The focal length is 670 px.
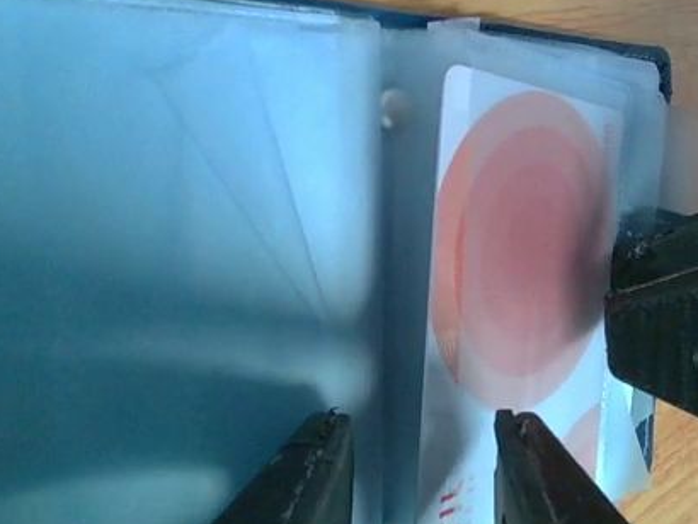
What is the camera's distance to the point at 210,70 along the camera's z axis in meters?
0.082

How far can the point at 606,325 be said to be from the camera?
11.1 centimetres

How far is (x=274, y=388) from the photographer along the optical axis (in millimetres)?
94

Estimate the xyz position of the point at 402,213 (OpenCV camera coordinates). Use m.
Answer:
(0.008, -0.007, 0.098)

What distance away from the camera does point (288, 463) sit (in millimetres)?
79

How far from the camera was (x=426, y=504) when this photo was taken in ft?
0.333

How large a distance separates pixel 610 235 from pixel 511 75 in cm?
4.1

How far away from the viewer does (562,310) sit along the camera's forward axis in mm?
116

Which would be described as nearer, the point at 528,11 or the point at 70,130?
the point at 70,130

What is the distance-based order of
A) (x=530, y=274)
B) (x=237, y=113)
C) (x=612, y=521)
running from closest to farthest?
(x=612, y=521) → (x=237, y=113) → (x=530, y=274)

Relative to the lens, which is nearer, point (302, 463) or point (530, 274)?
point (302, 463)

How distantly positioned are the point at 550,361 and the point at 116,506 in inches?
2.80

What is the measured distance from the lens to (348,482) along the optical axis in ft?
0.283

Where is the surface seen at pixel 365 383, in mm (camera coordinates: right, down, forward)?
(3, 18, 101)

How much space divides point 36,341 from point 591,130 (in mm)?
92

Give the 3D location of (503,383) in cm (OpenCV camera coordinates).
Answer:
(2.5, 2.0, 10.8)

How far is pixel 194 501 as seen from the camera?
90mm

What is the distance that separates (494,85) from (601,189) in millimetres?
35

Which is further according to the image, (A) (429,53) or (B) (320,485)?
(A) (429,53)

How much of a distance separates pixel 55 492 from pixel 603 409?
3.87 inches

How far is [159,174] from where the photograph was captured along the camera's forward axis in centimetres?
8.1

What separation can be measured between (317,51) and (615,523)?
0.220 ft

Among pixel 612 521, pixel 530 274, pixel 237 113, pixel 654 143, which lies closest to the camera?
pixel 612 521
